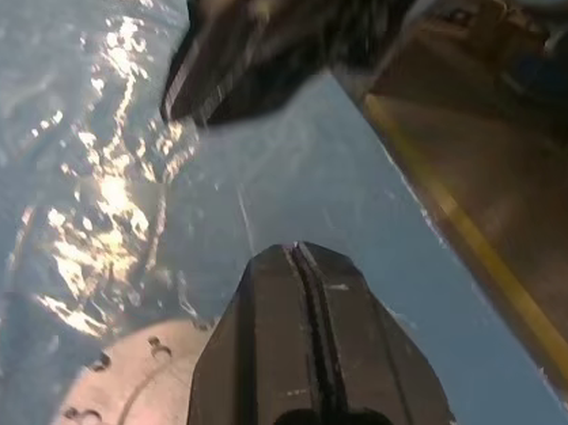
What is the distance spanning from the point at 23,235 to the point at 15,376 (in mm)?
77

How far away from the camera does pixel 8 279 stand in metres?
0.22

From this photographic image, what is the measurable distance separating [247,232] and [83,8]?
328mm

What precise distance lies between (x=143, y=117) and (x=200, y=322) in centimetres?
17.4

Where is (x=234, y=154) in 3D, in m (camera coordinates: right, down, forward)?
(-0.032, -0.037, 0.343)

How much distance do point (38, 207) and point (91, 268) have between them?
0.160ft

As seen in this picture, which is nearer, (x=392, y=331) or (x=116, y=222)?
(x=392, y=331)

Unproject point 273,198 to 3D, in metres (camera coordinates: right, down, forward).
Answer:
(-0.006, -0.008, 0.314)

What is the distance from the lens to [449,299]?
0.937 feet

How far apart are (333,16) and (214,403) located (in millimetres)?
124

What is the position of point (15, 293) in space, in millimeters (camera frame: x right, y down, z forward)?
(-111, 34, 212)

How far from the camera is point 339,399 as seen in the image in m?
0.06

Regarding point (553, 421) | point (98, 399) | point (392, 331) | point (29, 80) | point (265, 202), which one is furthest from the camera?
point (29, 80)

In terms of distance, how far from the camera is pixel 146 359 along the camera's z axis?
6.53 inches

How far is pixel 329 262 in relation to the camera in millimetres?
85

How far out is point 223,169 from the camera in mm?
325

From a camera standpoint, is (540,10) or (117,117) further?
(117,117)

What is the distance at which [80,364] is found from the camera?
19.5 cm

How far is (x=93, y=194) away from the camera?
0.27m

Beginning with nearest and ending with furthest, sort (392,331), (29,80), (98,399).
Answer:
(392,331), (98,399), (29,80)

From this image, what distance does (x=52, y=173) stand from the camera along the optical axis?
27.8cm

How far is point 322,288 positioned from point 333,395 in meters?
0.02
